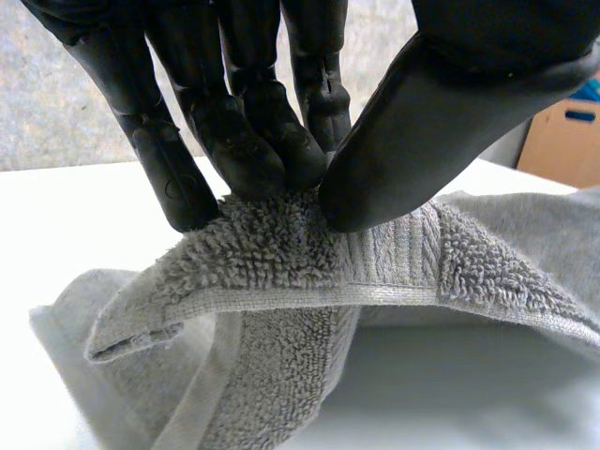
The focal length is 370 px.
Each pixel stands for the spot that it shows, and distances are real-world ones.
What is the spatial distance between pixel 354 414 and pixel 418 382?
0.06 metres

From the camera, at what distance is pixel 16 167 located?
1.977ft

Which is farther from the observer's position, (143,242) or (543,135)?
(543,135)

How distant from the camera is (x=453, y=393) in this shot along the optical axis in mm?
257

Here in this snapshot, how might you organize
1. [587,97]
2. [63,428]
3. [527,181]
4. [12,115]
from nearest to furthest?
[63,428]
[12,115]
[527,181]
[587,97]

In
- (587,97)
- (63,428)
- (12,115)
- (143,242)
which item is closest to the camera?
(63,428)

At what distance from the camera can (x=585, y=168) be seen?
119.5 cm

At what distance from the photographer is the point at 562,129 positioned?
1.23 metres

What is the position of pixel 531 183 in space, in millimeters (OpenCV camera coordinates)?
(482, -94, 765)

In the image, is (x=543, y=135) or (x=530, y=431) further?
(x=543, y=135)

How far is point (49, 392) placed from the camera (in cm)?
23.6

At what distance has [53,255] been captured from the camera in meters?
0.38

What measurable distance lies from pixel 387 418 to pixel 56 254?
36.0 cm

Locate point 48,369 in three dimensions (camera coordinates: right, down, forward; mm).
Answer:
(-174, 98, 251)

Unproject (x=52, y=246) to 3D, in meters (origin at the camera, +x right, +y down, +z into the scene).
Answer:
(-0.272, 0.020, 0.400)

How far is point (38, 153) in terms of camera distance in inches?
24.08

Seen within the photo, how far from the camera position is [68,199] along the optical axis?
1.691ft

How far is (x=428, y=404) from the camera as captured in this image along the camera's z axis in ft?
0.81

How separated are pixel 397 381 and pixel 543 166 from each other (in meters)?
1.35

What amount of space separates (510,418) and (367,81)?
826 millimetres

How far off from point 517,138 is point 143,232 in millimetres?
1392

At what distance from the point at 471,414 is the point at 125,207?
47.1 centimetres

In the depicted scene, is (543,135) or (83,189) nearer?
(83,189)
